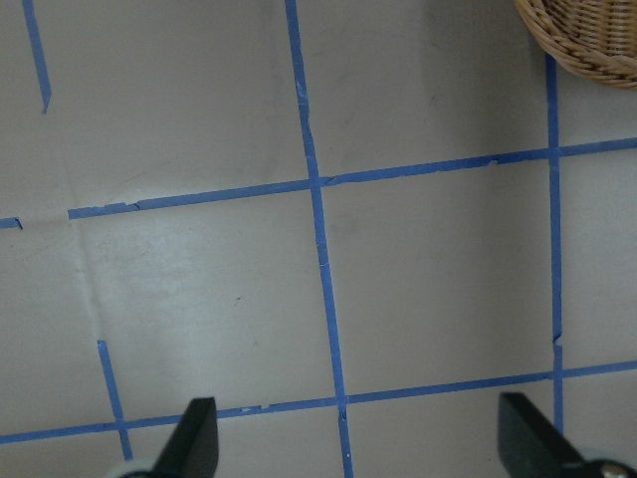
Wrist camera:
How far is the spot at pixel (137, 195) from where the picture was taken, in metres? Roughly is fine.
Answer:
0.46
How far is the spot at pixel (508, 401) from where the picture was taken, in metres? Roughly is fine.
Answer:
0.14
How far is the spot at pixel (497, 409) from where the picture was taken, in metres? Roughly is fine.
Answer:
0.51
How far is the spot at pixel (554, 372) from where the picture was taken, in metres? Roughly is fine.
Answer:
0.50
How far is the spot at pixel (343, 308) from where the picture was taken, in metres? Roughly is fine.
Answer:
0.48
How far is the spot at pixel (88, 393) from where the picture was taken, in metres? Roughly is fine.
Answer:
0.50
